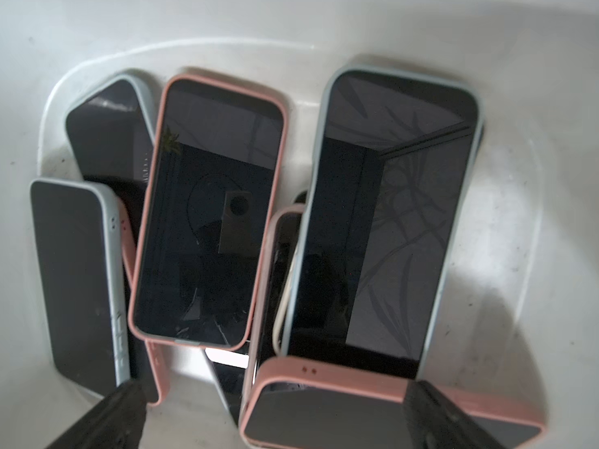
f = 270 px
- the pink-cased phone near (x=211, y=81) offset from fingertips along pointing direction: 4.5 inches
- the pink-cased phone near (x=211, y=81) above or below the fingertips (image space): above
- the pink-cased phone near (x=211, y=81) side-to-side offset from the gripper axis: left 1.5 inches
